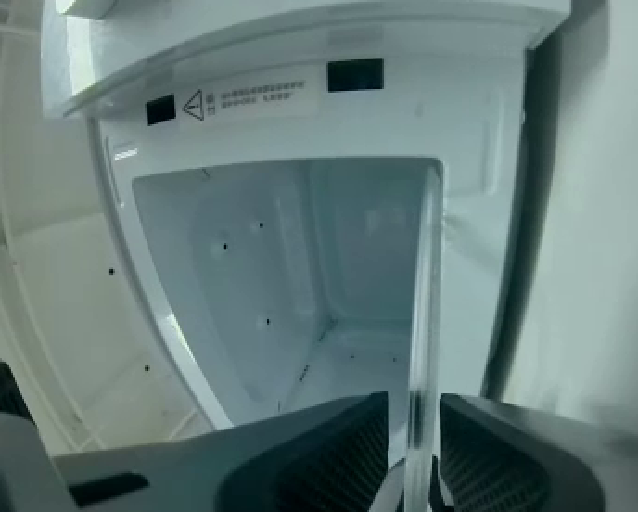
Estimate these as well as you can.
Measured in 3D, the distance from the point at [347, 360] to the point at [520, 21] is 0.427 m.
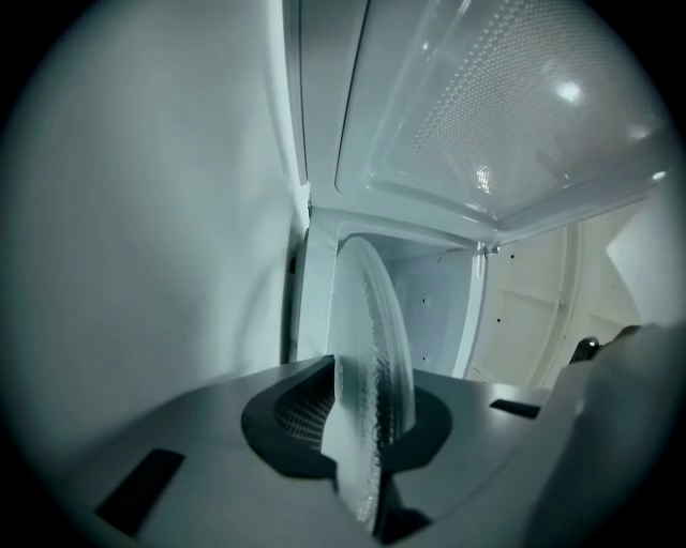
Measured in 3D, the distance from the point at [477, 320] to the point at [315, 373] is 0.217 m.
